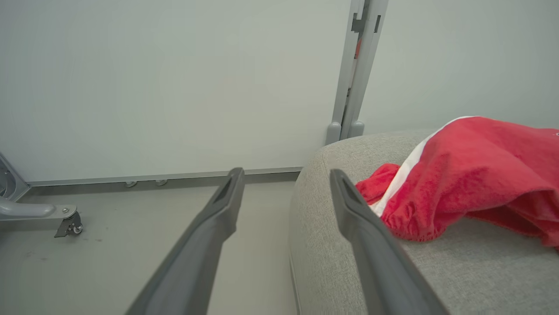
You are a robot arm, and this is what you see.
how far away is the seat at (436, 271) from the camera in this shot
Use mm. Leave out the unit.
170
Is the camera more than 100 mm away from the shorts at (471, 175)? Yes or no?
yes
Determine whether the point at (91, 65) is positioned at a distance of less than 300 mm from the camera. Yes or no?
no
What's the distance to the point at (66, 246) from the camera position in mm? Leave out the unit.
545
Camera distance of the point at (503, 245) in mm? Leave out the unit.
172
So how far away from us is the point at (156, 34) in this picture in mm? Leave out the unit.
446
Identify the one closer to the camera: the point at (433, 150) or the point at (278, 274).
point at (433, 150)
